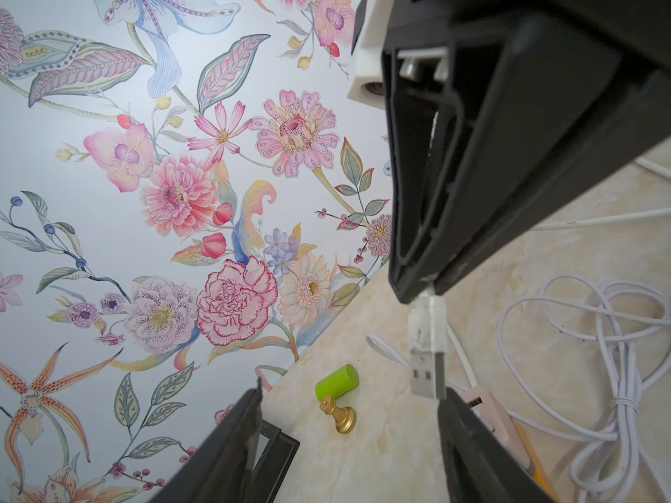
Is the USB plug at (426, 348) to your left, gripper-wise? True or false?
False.
